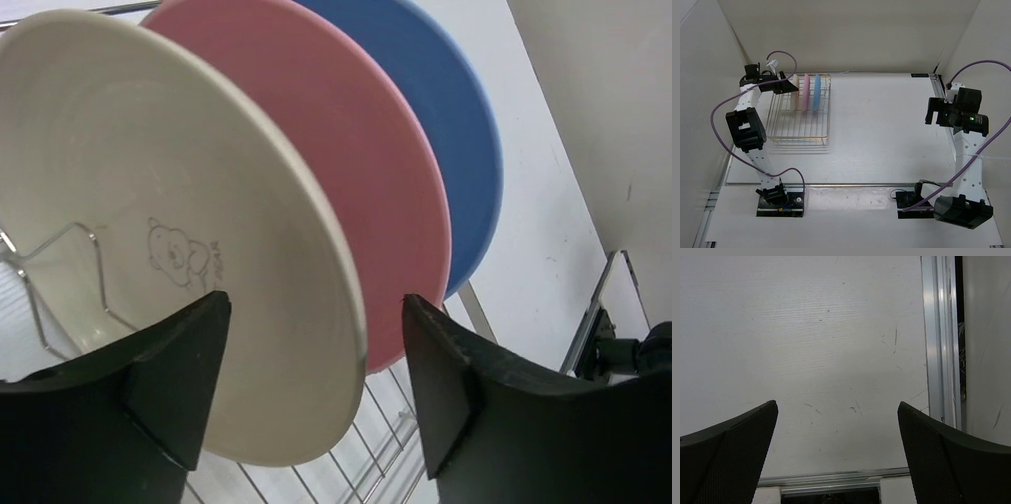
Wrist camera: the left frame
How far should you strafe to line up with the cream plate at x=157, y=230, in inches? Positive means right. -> -2.6
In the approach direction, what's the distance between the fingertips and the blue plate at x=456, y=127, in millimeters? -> 90
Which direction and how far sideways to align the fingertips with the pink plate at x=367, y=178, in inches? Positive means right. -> +0.8
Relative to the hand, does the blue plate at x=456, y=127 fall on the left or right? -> right
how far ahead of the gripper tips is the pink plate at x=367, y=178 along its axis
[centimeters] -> 5.0
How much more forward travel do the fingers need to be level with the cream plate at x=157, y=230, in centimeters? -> 3.3
